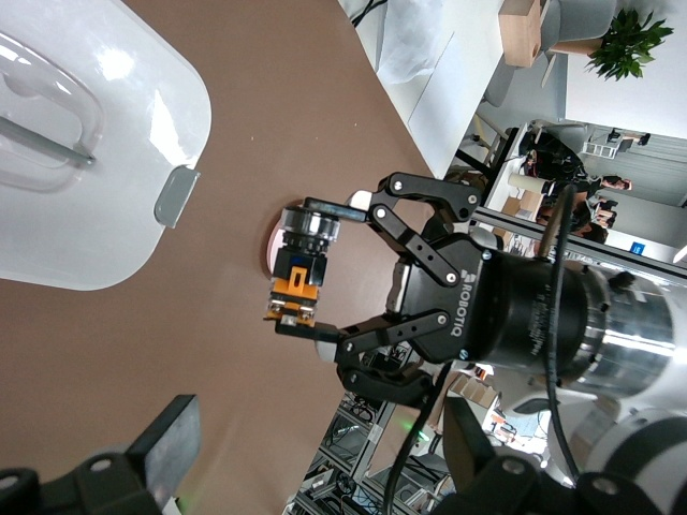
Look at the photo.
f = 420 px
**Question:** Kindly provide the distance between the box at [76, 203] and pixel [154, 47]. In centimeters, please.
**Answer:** 14.7 cm

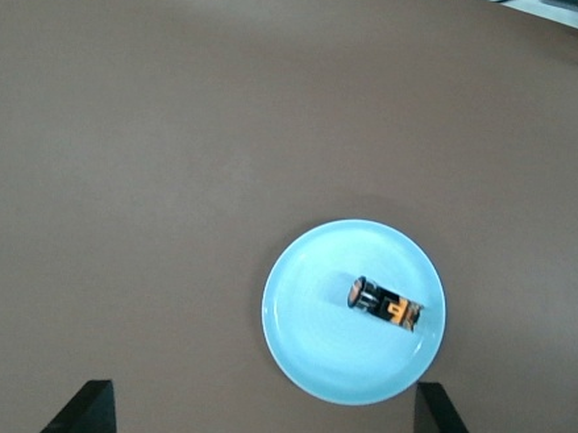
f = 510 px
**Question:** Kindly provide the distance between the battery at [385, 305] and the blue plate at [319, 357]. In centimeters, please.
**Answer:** 8.9 cm

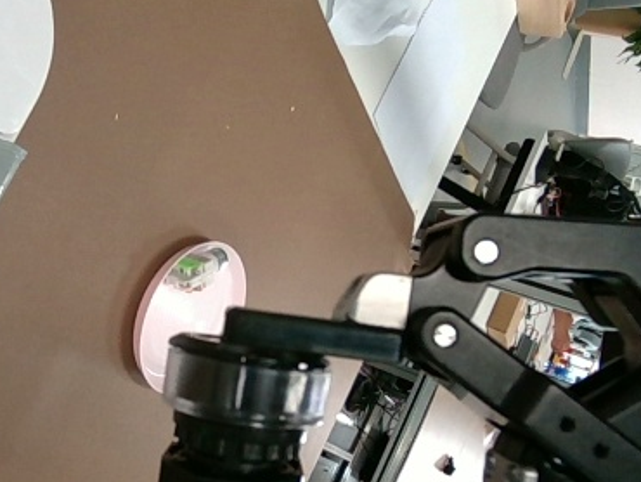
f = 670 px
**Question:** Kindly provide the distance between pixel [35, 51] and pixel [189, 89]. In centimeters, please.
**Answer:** 33.8 cm

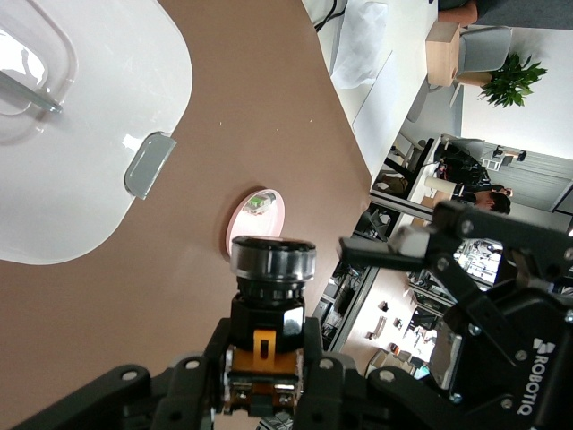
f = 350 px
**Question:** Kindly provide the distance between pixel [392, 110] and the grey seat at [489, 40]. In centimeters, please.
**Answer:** 144.6 cm

